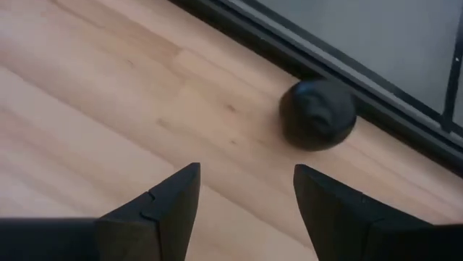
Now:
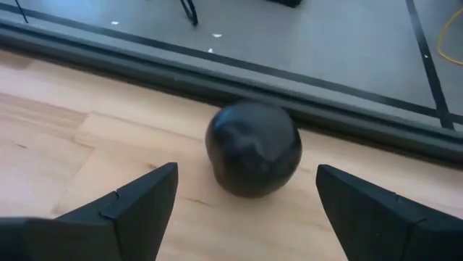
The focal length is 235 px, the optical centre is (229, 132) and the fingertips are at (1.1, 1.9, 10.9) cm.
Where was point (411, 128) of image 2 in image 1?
[428, 130]
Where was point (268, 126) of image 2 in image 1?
[338, 105]
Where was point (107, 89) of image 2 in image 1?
[197, 28]
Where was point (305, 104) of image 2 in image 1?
[364, 93]
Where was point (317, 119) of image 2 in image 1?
[369, 108]
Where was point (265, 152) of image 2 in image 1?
[332, 123]
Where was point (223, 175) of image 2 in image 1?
[292, 130]
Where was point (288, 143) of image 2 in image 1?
[346, 122]
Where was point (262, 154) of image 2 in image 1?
[330, 124]
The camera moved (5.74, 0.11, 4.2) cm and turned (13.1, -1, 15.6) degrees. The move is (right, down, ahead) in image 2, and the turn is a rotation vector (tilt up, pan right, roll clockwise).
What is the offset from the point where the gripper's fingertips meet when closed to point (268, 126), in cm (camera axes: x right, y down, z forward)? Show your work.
Match in image 1: (338, 105)
Lens distortion: small
Corrected for the turn = (338, 105) rotated by (-13.1, 1, -15.6) degrees = (337, 129)
Parallax in x = 337 − 268 = 69 px
Pixels from centre = 337 − 229 = 108 px
Depth = (focal length × move right − pixels from centre × move ahead) / parallax = (235 × 5.74 − 108 × 4.2) / 69 = (1348.9 − 453.6) / 69 = 895.3 / 69 = 13.0 cm
Right of the camera = (x − centre x) × depth / focal length = (268 − 229) × 13.0 / 235 = 2.2 cm
Down from the camera = (y − centre y) × depth / focal length = (126 − 132) × 13.0 / 235 = -0.3 cm
Offset = (right, down, depth) − fingertips = (2.2, -0.3, 13.0) − (1.1, 1.9, 10.9) = (1.1, -2.2, 2.1) cm
Between the fingers? no
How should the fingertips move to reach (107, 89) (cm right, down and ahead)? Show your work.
Match in image 1: (197, 28)
Lens distortion: small
Corrected for the turn = (197, 28) rotated by (-13.1, 1, -15.6) degrees = (185, 98)
Parallax in x = 185 − 107 = 78 px
Pixels from centre = 185 − 229 = -44 px
Depth = (focal length × move right − pixels from centre × move ahead) / parallax = (235 × 5.74 − (-44) × 4.2) / 78 = (1348.9 − (-184.8)) / 78 = 1533.7 / 78 = 19.7 cm
Right of the camera ≈ -10.4 cm
Down from the camera ≈ -3.6 cm
Offset = (right, down, depth) − fingertips = (-10.4, -3.6, 19.7) − (1.1, 1.9, 10.9) = (-11.5, -5.5, 8.8) cm
Between the fingers? no
